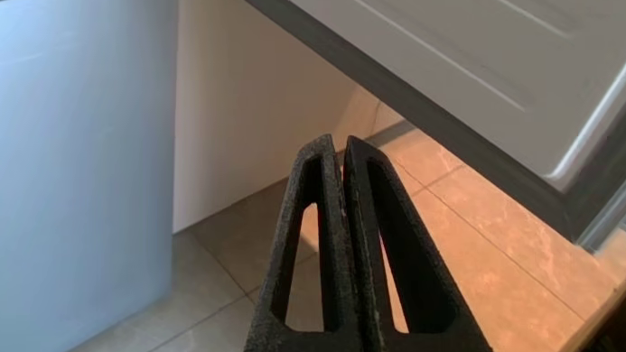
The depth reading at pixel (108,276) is 99 cm.
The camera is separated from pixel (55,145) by 74 cm.
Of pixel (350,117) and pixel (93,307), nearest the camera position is pixel (93,307).
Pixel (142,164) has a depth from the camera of 87 cm.
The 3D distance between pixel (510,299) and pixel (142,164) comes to 98 cm.
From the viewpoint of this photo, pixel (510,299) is 143 cm away.
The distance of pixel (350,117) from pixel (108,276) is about 63 cm.
